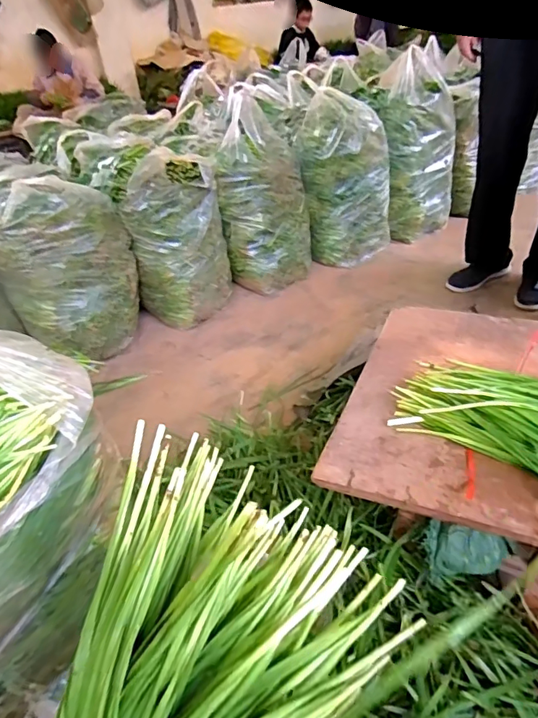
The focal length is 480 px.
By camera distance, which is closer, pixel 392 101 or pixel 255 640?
pixel 255 640

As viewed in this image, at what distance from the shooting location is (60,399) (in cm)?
54.9

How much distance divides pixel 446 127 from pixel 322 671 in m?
1.86

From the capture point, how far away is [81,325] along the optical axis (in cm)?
133.7

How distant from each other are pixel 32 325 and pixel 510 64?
4.625 feet

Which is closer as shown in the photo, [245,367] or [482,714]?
[482,714]

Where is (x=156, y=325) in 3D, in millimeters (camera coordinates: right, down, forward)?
(-365, -107, 1561)

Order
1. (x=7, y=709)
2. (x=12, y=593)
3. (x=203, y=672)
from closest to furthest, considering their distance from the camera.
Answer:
(x=203, y=672)
(x=12, y=593)
(x=7, y=709)

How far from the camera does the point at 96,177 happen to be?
55.40 inches

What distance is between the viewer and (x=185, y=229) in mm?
1394

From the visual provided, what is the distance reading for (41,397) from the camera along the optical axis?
0.53 m

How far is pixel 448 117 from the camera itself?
1.73 m

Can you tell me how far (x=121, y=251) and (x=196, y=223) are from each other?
230mm

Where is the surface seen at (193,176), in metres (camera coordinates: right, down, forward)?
(-0.212, -0.511, 1.349)

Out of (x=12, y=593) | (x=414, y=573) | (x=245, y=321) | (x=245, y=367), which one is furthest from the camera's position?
(x=245, y=321)

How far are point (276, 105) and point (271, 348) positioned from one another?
3.118ft

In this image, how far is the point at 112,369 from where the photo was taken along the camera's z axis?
137.7cm

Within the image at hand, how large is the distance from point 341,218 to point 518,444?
130.0 centimetres

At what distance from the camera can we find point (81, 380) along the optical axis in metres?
0.60

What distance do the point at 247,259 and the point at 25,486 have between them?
48.36 inches

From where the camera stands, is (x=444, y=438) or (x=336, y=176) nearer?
(x=444, y=438)

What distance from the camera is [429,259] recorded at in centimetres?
176.3

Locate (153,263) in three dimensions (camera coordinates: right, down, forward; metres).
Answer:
(-0.342, -0.283, 1.432)
